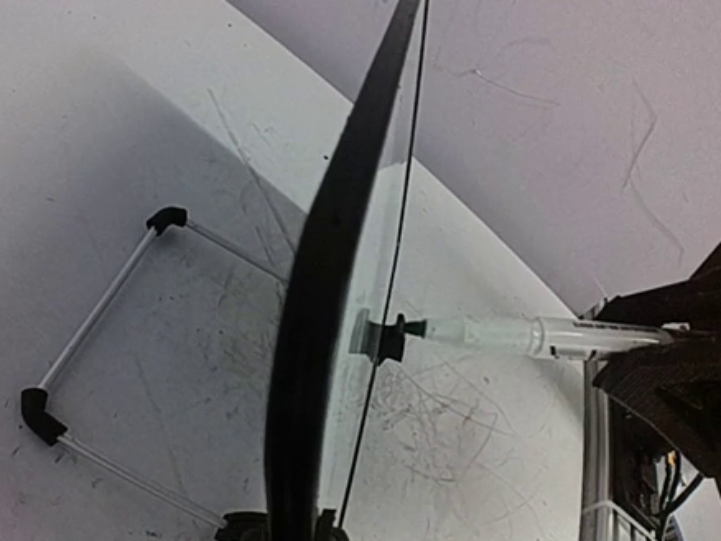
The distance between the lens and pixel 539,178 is 0.595 metres.
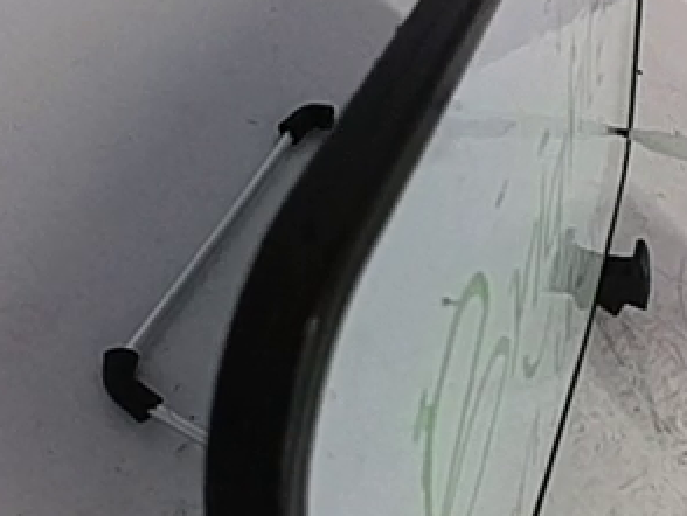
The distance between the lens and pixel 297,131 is 0.332 metres.
